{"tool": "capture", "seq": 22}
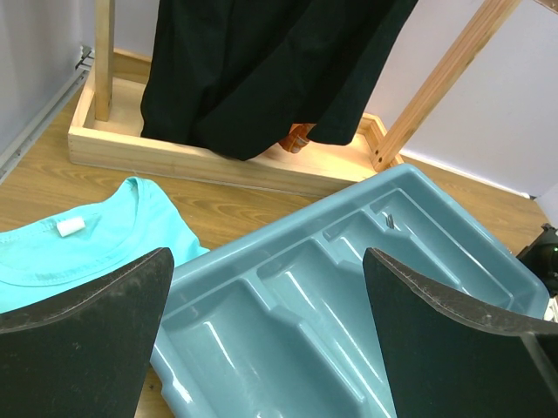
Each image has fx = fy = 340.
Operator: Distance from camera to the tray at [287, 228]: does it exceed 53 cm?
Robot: nope
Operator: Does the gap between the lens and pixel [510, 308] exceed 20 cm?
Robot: yep
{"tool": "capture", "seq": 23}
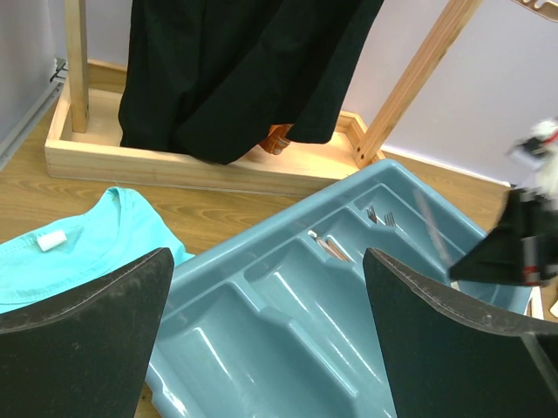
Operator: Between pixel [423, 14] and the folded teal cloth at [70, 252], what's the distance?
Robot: 70.4 cm
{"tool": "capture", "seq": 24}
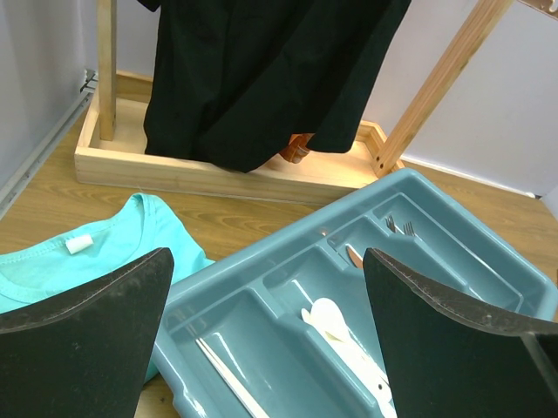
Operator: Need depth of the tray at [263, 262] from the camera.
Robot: 38.2 cm
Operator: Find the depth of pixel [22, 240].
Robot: 38.3 cm
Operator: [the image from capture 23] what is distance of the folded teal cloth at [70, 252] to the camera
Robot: 37.0 cm
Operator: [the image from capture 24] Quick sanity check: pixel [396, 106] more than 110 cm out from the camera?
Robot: nope
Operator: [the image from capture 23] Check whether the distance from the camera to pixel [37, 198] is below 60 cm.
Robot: yep
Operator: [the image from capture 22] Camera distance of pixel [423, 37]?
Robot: 64.3 cm
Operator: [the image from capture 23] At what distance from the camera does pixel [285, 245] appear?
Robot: 44.6 cm
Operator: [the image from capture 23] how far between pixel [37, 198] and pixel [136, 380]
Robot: 40.1 cm
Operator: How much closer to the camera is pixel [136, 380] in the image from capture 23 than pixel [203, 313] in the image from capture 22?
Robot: 25.0 cm
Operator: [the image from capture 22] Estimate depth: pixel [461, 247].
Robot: 56.2 cm
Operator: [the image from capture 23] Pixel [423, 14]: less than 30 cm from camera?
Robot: nope
